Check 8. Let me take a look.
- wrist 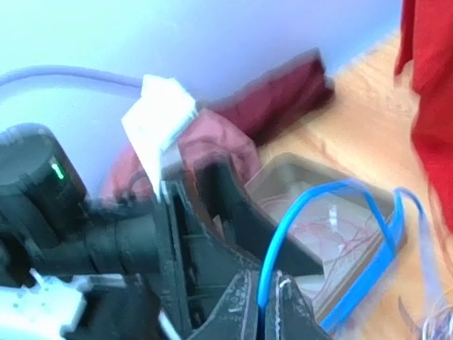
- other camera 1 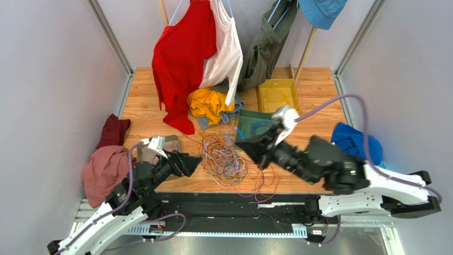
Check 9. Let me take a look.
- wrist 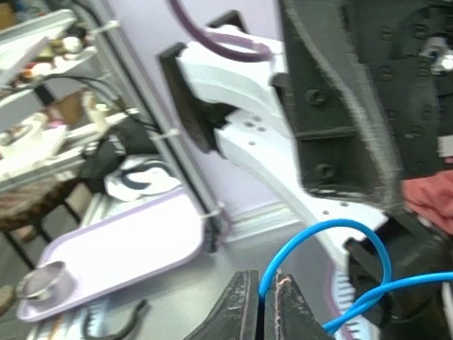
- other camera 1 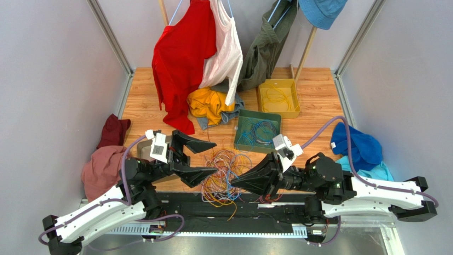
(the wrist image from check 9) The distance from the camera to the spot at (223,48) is 0.504 m.
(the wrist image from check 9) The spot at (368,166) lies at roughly 0.204 m from the camera.
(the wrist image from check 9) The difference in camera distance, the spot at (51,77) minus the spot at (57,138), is -0.662 m.
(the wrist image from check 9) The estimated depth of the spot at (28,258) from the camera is 1.930 m.
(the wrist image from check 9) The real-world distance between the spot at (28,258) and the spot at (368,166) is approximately 1.878 m.
